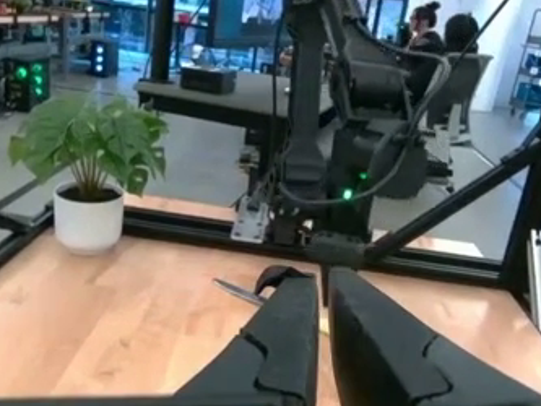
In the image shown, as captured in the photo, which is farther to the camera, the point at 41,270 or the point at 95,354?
the point at 41,270

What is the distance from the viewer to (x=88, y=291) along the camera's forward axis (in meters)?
0.657

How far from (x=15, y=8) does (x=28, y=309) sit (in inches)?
192.19

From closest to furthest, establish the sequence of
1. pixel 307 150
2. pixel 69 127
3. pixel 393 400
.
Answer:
pixel 393 400 → pixel 69 127 → pixel 307 150

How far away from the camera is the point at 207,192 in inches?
124.21

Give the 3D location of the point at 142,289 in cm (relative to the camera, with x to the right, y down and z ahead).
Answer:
(-16.5, 11.1, 67.8)

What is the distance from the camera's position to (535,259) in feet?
2.531

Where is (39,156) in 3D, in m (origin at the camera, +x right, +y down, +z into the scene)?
(-0.275, -0.055, 0.623)

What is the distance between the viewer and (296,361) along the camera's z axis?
0.222ft

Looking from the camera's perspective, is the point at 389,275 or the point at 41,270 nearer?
the point at 41,270

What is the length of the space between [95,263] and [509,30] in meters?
5.118

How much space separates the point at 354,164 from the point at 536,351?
349mm

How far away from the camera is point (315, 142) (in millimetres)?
775

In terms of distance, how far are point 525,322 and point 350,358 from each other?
2.444 feet

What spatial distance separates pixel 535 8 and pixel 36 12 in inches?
181.19

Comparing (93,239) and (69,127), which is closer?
(69,127)

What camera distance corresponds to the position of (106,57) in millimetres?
5324

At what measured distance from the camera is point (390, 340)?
73mm

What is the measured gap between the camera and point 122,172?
25.77 inches

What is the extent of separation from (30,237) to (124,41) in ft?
16.381

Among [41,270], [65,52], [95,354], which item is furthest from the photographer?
[65,52]

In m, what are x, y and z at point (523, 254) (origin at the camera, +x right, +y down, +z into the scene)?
(0.383, 0.077, 0.793)

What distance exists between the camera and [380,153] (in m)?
0.552
